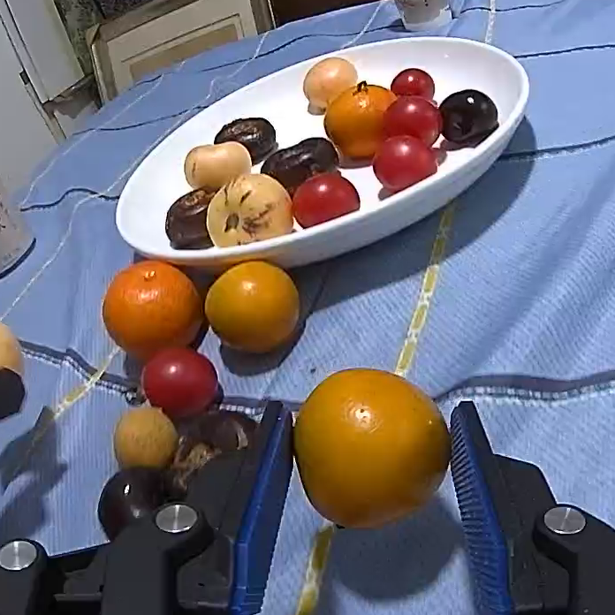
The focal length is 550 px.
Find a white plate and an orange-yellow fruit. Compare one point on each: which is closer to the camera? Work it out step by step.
White plate: at (455, 62), depth: about 34.7 cm
Orange-yellow fruit: at (371, 441), depth: about 11.4 cm
Comparison: 11.4 < 34.7
Closer: orange-yellow fruit
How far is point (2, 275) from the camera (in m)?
0.39
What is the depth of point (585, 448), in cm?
15.1
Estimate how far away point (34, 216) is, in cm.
45.8
